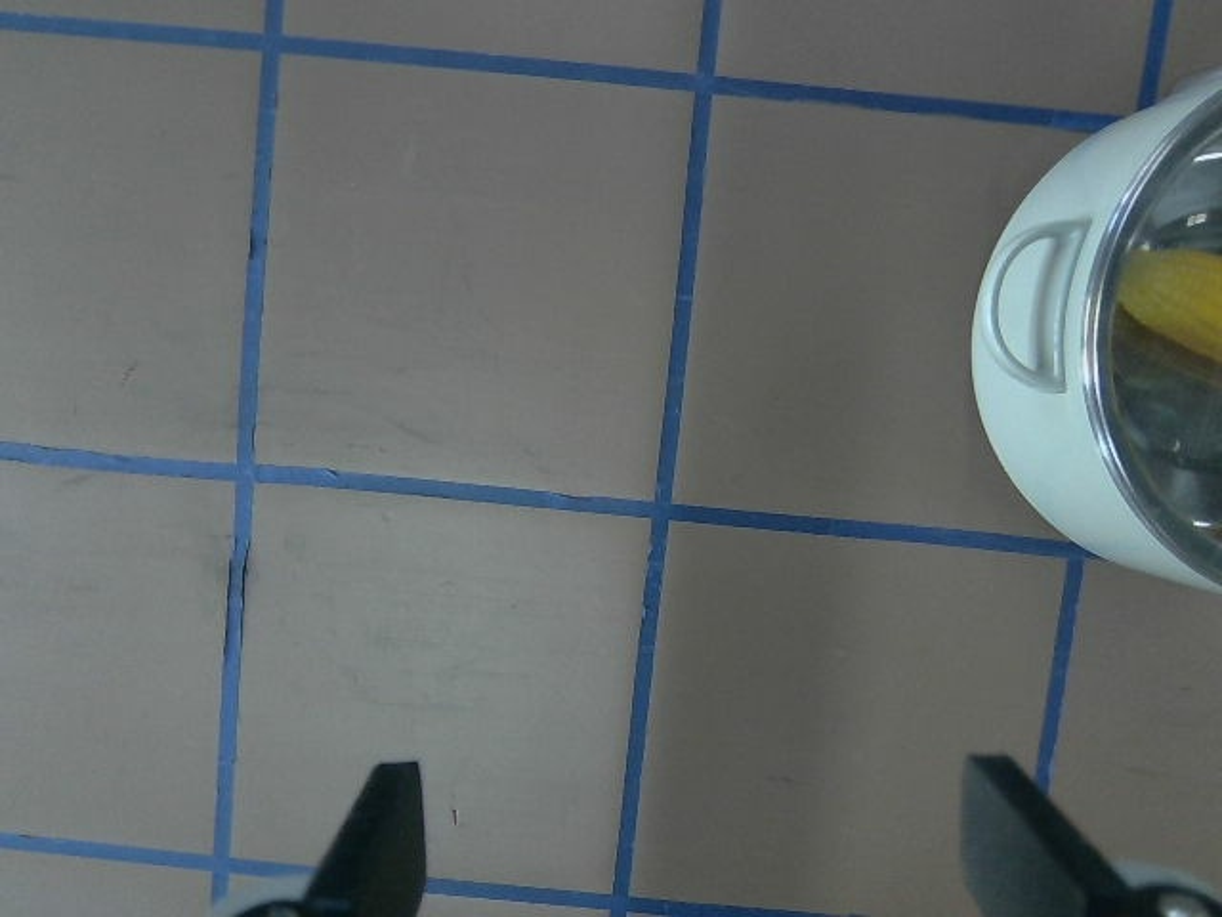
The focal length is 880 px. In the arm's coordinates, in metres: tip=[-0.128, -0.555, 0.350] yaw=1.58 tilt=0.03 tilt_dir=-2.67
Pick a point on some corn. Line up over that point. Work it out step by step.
Corn: pixel (1173, 285)
Where the gripper would land: (647, 515)
Error right in the picture ≈ 0.243 m
Error up in the picture ≈ 0.117 m
Picture right, in the arm's axes = (cos(yaw), sin(yaw)) = (cos(1.58), sin(1.58)) = (-0.009, 1.000)
Picture up, in the arm's axes = (-sin(yaw), cos(yaw)) = (-1.000, -0.009)
Move = error right × picture right + error up × picture up = 0.243 × (-0.009, 1.000) + 0.117 × (-1.000, -0.009) = (-0.119, 0.242) m
Goal = tip + move = (-0.128, -0.555) + (-0.119, 0.242) = (-0.247, -0.313) m
Length of the move = √((-0.119)² + 0.242²) = 0.270 m
Lined up to begin with (within 0.02 m)? 0.270 ≥ 0.02, so no
